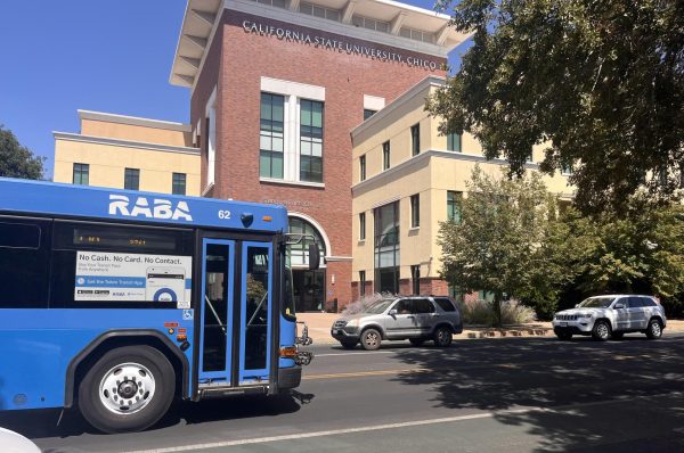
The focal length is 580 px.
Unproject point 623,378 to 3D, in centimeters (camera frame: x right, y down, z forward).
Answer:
(572, 310, 1185)

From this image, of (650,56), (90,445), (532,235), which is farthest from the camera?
(532,235)

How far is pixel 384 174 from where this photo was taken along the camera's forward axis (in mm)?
36875

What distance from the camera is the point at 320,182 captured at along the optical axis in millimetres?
41781

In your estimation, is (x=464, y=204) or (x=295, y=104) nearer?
(x=464, y=204)

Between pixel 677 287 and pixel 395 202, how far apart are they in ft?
52.9

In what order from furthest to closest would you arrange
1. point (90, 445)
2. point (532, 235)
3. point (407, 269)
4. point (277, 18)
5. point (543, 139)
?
point (277, 18)
point (407, 269)
point (532, 235)
point (543, 139)
point (90, 445)

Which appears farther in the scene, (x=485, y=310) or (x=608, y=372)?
(x=485, y=310)

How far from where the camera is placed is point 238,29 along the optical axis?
39938 mm

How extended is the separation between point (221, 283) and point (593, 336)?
57.2 ft

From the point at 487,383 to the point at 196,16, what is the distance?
1602 inches

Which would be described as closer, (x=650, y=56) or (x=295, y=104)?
(x=650, y=56)

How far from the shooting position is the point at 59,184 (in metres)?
7.18

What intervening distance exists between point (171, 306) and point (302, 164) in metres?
34.5

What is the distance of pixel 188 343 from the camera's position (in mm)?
7598

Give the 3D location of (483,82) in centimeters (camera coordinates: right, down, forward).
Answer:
(271, -275, 1112)

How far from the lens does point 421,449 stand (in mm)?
6508

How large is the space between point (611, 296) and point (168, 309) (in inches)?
758

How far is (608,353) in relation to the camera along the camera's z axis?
16562 mm

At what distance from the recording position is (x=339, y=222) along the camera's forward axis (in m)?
41.9

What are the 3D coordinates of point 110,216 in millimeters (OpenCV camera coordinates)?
(-2926, -122, 7348)

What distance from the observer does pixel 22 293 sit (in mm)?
6809

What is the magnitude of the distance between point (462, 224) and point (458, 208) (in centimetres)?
96
